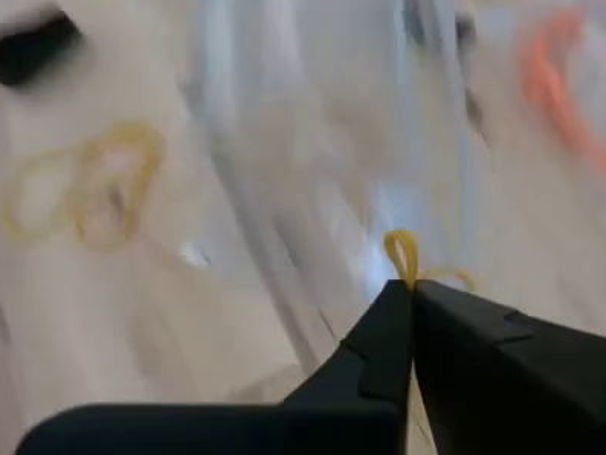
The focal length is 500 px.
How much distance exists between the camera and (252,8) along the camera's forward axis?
29.6cm

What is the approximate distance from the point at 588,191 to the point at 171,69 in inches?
9.22

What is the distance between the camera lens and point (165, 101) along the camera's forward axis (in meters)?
0.28

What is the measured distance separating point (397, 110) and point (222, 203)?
104 millimetres

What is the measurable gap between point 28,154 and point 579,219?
11.32 inches

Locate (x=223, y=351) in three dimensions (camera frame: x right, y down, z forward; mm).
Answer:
(-35, 56, 231)

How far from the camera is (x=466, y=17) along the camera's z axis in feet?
0.90

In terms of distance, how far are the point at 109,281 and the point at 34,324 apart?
38mm

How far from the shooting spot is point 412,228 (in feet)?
0.78

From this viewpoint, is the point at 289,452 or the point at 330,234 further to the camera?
the point at 330,234

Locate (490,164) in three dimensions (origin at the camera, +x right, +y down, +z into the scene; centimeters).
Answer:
(9.6, -3.2, 24.3)

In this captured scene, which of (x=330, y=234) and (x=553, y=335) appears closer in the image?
(x=553, y=335)

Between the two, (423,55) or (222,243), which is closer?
(222,243)

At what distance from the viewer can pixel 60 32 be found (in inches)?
11.46

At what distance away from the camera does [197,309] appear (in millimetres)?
239

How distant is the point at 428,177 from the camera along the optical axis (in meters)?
0.25

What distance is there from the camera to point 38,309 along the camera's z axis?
250mm
